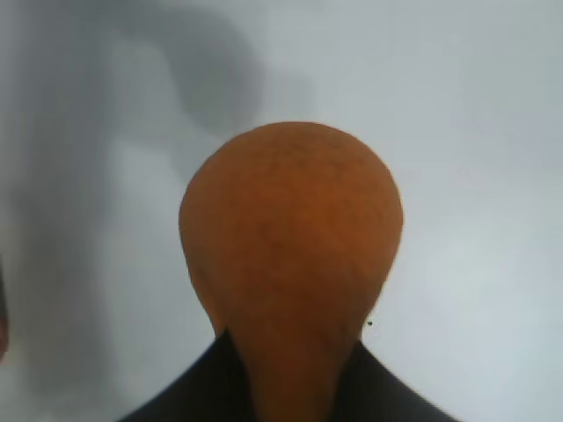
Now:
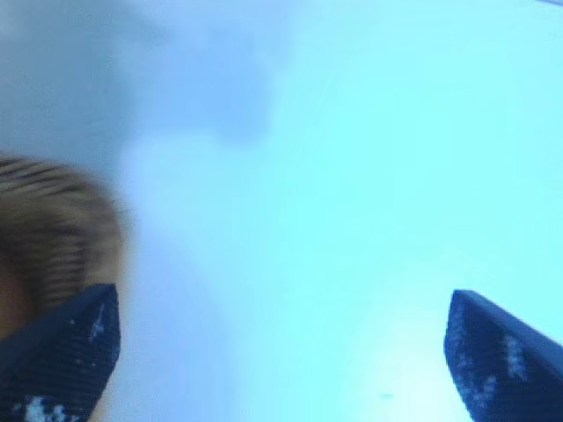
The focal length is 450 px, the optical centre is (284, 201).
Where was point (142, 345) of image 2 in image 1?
out of view
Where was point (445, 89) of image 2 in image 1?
out of view
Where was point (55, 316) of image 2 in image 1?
on the gripper
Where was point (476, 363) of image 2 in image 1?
on the gripper
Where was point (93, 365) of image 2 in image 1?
on the gripper
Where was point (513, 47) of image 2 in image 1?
out of view
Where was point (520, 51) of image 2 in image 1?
out of view
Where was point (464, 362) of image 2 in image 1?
on the gripper
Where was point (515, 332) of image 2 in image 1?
on the gripper
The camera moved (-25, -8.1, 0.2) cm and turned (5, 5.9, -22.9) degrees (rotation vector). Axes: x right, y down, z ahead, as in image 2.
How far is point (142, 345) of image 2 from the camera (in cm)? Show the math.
Match in image 1: out of view, so can't triangulate
Depth by eye ≈ 26.5 cm
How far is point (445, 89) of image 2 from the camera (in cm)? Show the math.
Match in image 1: out of view, so can't triangulate
Depth by eye ≈ 26.8 cm
